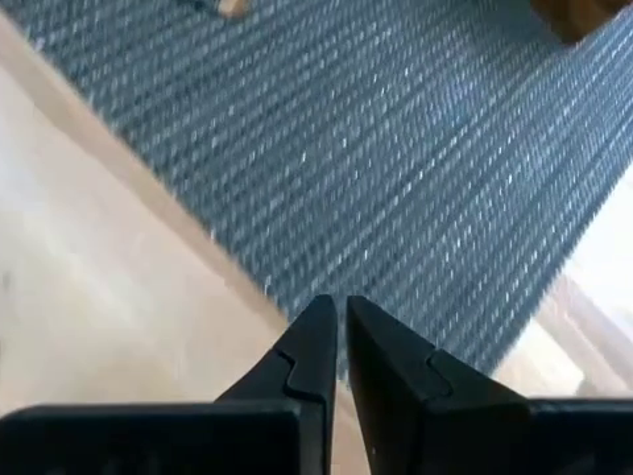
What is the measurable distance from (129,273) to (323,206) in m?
0.082

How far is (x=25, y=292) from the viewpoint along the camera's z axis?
14.1cm

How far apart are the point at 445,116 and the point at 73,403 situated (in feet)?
0.680

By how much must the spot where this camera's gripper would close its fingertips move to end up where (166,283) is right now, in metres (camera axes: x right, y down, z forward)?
(-0.063, -0.002, 0.048)

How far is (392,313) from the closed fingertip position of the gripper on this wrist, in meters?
0.082

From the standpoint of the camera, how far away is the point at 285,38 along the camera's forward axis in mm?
203

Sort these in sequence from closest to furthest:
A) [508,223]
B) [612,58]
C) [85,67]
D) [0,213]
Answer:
1. [0,213]
2. [85,67]
3. [508,223]
4. [612,58]

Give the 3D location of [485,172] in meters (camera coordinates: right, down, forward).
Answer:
(0.087, -0.034, 0.225)

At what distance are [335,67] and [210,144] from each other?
0.249 ft

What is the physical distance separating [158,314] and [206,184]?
5.4 cm

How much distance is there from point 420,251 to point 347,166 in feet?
0.166

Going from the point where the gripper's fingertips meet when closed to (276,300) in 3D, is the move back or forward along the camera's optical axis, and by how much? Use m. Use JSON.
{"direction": "forward", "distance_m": 0.060}

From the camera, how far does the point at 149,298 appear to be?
0.154 meters

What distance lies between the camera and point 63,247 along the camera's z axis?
14.8cm

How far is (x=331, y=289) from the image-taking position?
179 millimetres

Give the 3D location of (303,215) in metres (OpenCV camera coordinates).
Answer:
(-0.005, -0.009, 0.183)

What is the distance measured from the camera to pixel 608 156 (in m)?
0.263

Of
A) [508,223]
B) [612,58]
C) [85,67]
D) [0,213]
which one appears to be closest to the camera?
[0,213]

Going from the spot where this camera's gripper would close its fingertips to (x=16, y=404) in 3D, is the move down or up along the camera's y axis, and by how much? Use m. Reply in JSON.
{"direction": "down", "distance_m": 0.034}

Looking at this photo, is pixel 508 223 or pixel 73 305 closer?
pixel 73 305

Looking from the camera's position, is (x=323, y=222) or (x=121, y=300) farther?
(x=323, y=222)

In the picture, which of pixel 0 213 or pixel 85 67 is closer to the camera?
pixel 0 213

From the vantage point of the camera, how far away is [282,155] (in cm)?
18.7

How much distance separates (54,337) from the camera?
0.140 m

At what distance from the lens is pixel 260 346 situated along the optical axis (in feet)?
0.536

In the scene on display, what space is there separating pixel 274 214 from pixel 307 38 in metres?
0.092

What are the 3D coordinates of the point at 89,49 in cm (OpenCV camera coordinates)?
(-9.1, -7.5, 16.8)
